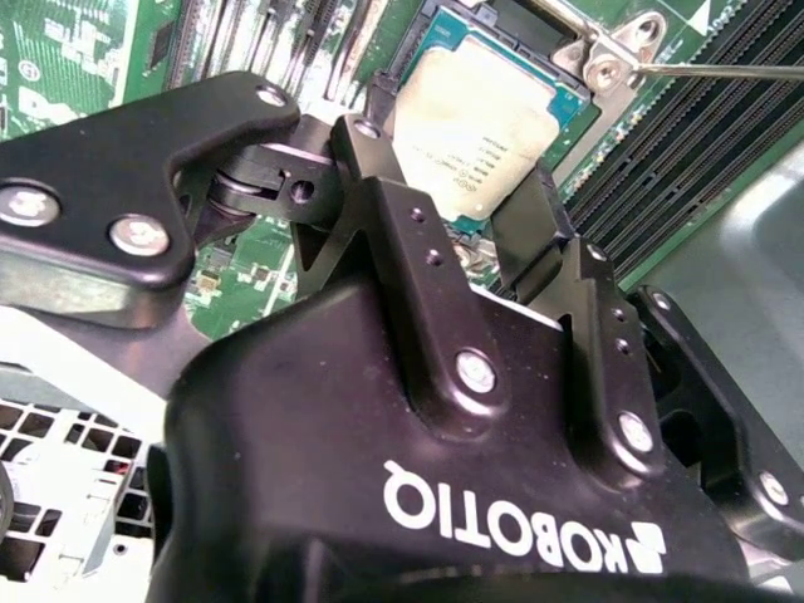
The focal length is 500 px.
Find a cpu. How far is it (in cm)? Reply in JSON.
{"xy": [484, 118], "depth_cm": 12.8}
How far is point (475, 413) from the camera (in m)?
0.069
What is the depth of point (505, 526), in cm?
6.6
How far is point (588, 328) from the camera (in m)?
0.099
